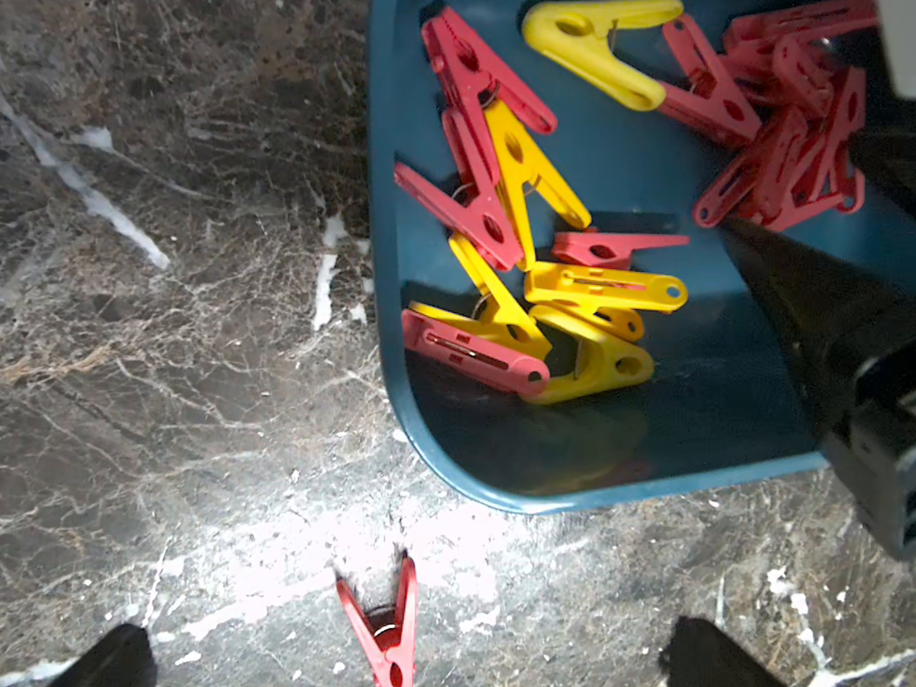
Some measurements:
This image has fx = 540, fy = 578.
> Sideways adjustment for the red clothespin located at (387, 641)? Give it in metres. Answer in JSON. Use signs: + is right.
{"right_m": -0.006}
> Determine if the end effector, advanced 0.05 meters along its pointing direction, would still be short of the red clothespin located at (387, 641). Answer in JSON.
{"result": true}
